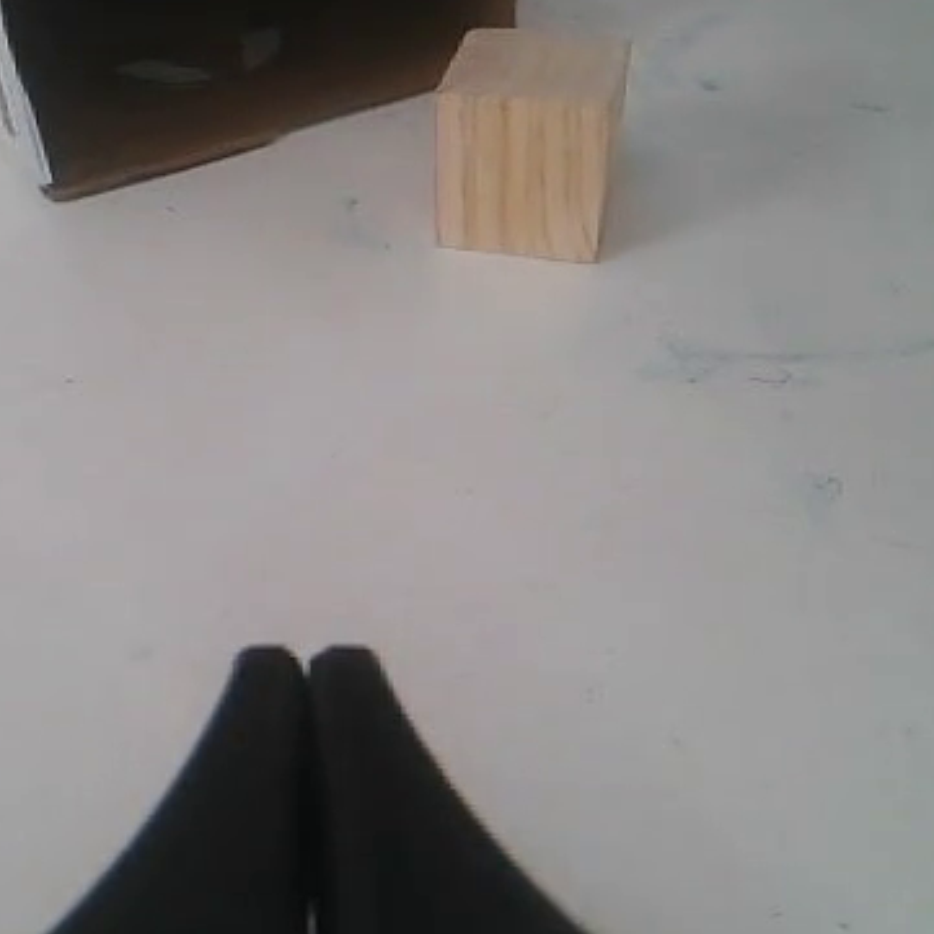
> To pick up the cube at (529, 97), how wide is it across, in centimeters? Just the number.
5.9
